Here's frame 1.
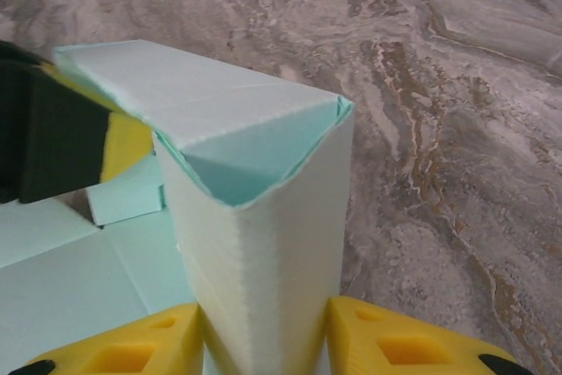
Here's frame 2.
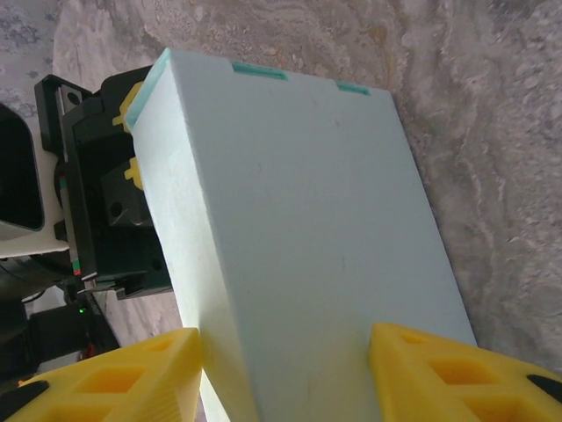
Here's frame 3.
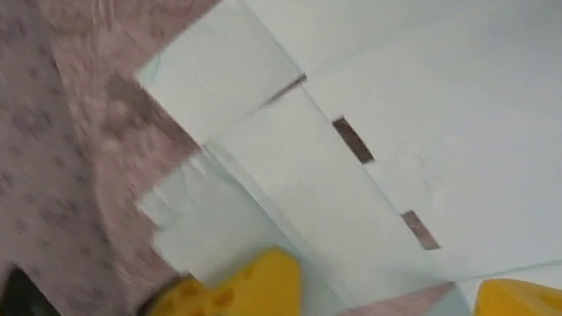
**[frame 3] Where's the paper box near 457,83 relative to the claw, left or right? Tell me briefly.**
Right for the paper box near 457,83.

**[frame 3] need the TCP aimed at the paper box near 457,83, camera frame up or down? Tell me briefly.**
Up in the wrist-cam view.

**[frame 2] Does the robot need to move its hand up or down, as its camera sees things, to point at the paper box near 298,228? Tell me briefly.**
Camera frame says up.

